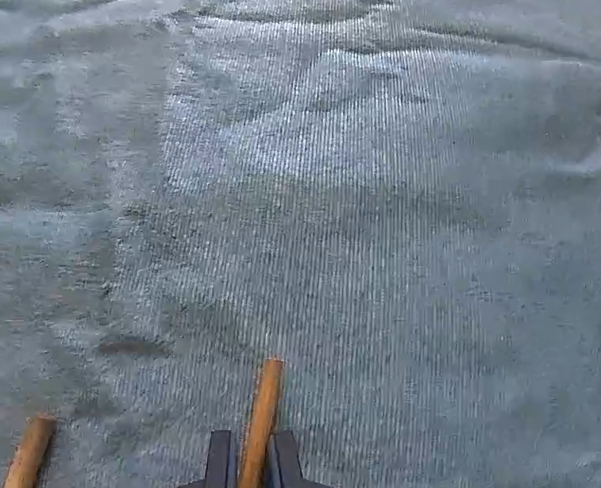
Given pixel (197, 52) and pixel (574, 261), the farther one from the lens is pixel (197, 52).
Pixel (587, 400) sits 12.8 cm from the camera.
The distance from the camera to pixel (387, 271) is 14.5 cm.
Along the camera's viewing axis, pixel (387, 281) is 14.3 cm out.
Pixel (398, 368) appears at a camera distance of 13.2 cm.
